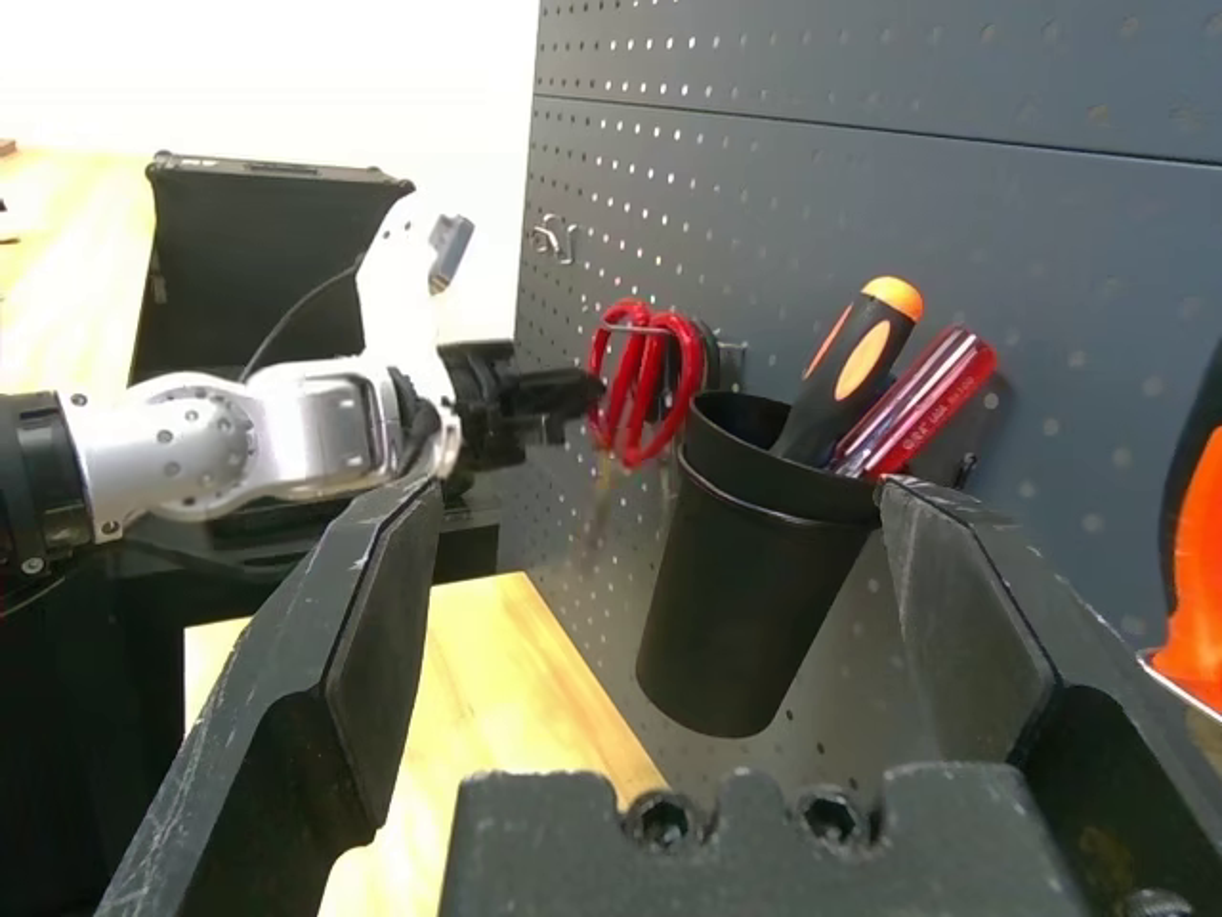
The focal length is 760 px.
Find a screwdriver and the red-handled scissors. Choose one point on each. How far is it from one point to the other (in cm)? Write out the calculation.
Screwdriver: at (842, 381), depth ≈ 26.2 cm
Red-handled scissors: at (638, 377), depth ≈ 40.2 cm
Gap in the image plane ≈ 6.6 cm
Depth gap = 40.2 - 26.2 = 14.0 cm
Straight-line distance = √(gap in the image plane² + depth gap²) = √(6.6² + 14.0²) = 15.5 cm
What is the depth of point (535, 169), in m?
0.613
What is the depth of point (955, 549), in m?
0.098
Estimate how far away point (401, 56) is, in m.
1.343
